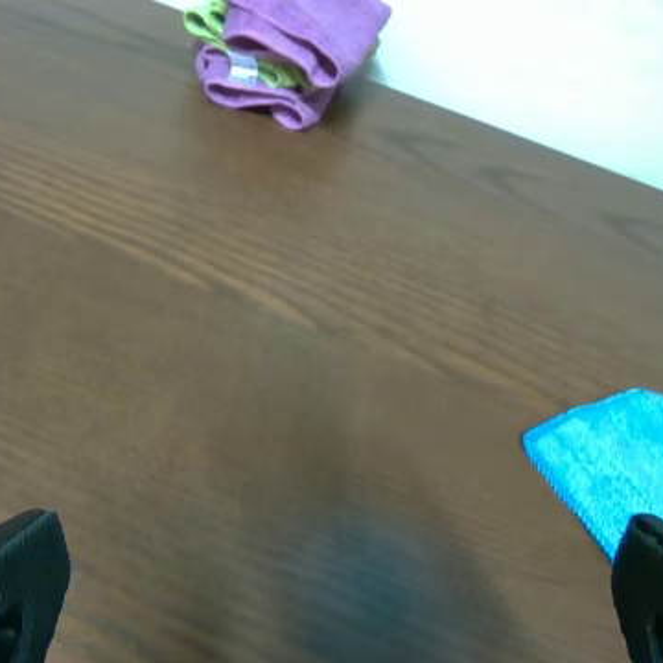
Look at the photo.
Is the purple cloth seen at [314, 34] left or right of the gripper, and by how much, in centimeters? Format: JSON Use signs: + is right.
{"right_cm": -1.6}

Robot, how far forward along the gripper's pointing direction is the purple cloth seen at [314, 34] from your fingertips, in centimeters? Format: JSON
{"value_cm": 39.1}

up or down, gripper frame, gripper line to the purple cloth seen at [314, 34], how far
(in centimeters) Format: JSON Positive means down.
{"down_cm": -7.6}

